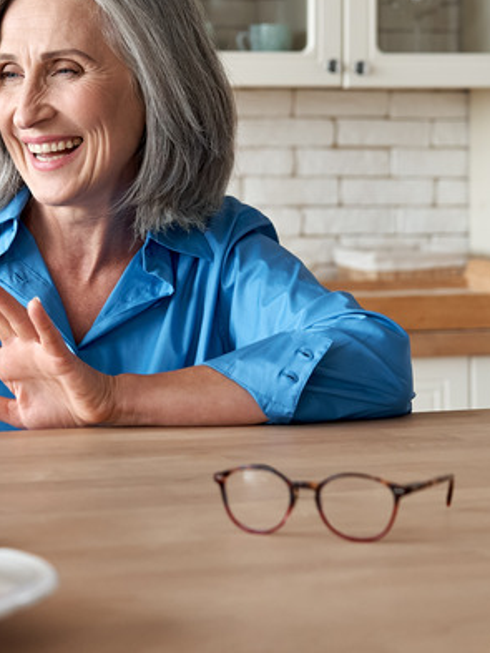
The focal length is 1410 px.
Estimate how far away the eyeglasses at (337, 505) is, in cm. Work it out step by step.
Edge pixels: (219, 490), (451, 502)
Actual size: about 18.9 cm
Size in pixels = sqrt((451 - 219)^2 + (502 - 490)^2) = 232 px
Distance from the camera = focal length * actual size / size in pixels = 1410 * 18.9 / 232 = 114.9 cm
